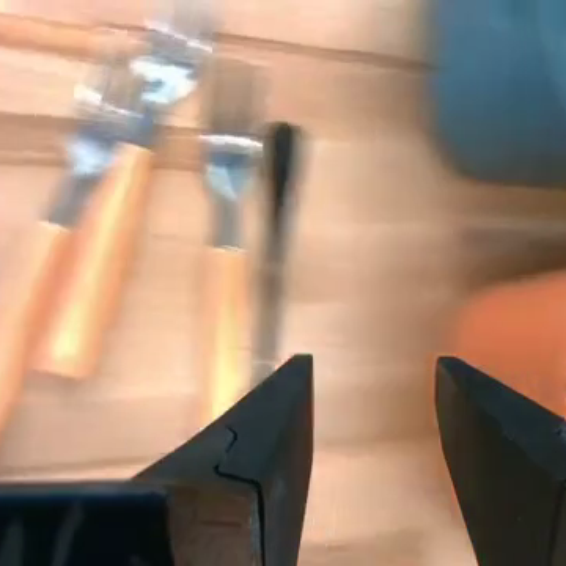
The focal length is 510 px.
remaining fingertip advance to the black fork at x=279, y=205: 16 centimeters
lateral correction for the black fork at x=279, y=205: Left
